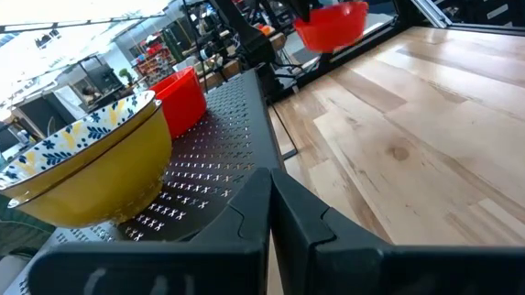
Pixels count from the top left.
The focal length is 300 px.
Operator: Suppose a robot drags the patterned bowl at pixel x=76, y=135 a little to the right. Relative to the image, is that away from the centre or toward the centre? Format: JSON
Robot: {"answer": "toward the centre"}
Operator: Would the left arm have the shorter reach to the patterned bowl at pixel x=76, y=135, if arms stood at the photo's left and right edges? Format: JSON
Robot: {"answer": "yes"}
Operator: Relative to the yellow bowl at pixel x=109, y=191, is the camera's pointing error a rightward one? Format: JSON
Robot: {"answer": "yes"}
